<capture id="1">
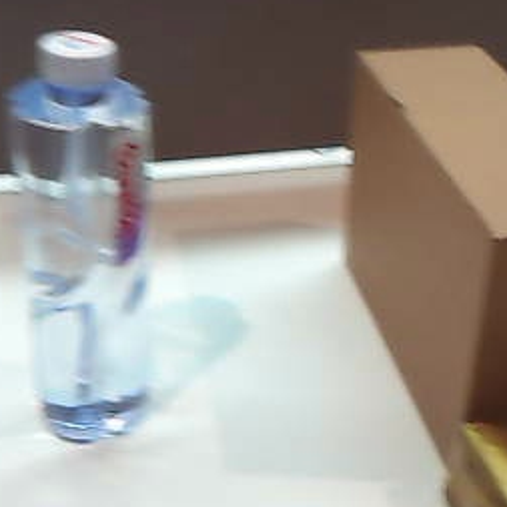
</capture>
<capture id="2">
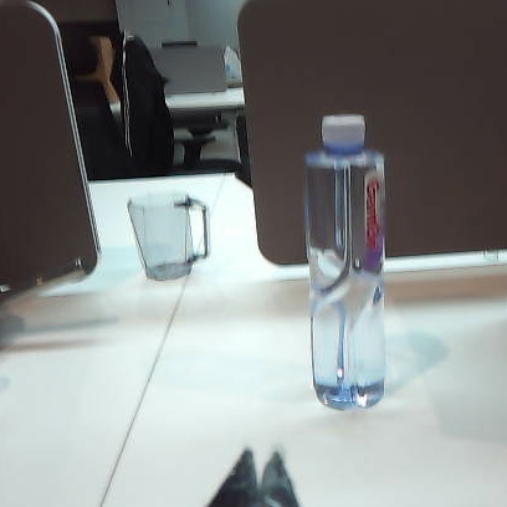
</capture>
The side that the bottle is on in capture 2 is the right.
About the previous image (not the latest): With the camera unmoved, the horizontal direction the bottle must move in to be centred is right.
